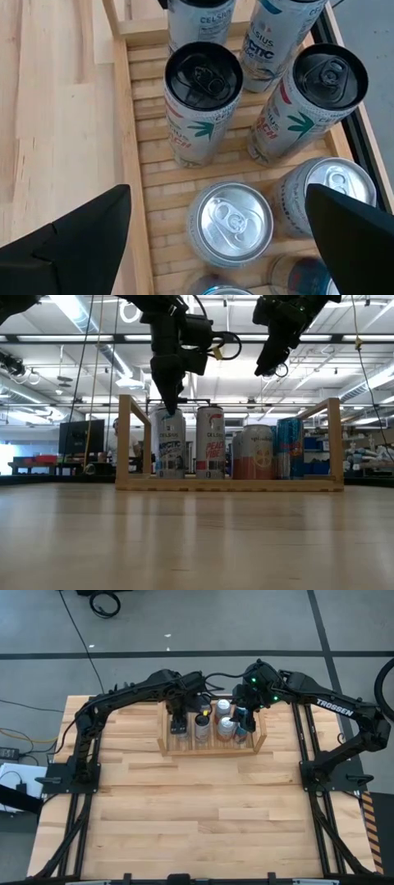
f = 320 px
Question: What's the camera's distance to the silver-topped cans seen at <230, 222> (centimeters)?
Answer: roughly 22.4 cm

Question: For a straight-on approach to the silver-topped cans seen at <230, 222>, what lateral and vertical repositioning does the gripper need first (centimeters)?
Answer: right by 1.6 cm, down by 7.7 cm

